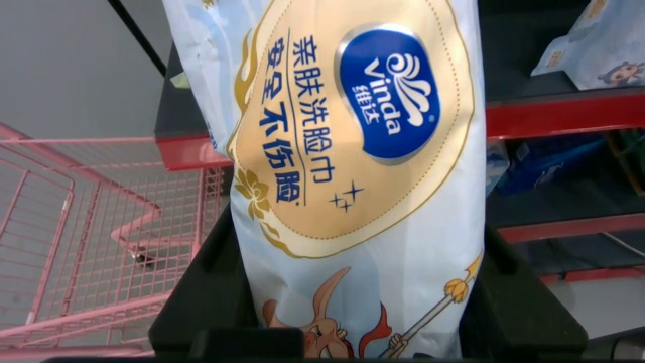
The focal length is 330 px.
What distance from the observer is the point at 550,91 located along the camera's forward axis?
35.2 centimetres

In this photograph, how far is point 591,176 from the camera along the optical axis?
2.486ft

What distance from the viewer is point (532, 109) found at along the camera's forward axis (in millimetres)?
354

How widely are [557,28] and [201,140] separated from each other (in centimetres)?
43.5

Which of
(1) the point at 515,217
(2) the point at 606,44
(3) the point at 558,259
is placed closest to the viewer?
(2) the point at 606,44

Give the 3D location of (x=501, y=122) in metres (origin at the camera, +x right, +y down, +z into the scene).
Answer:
(0.195, -0.074, 0.360)

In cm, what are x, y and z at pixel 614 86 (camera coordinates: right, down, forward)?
(30.6, -11.1, 34.9)

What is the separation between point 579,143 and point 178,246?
1.105m

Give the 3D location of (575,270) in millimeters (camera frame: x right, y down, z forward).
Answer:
(789, 243, 1036)

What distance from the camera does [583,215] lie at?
717 mm

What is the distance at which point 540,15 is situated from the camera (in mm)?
407

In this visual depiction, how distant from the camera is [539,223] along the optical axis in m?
0.711

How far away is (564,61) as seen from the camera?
0.356 m

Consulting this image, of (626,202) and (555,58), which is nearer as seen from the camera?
(555,58)

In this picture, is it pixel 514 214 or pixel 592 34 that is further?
pixel 514 214

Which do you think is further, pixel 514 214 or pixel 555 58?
pixel 514 214

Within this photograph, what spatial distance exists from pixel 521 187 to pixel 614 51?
451 millimetres

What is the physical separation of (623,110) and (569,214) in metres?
0.441

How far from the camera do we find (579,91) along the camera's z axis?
1.150 ft

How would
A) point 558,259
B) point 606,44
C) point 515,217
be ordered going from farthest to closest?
point 558,259 → point 515,217 → point 606,44

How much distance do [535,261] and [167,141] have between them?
1120 mm

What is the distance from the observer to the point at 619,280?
106.7cm

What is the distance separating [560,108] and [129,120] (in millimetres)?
1649
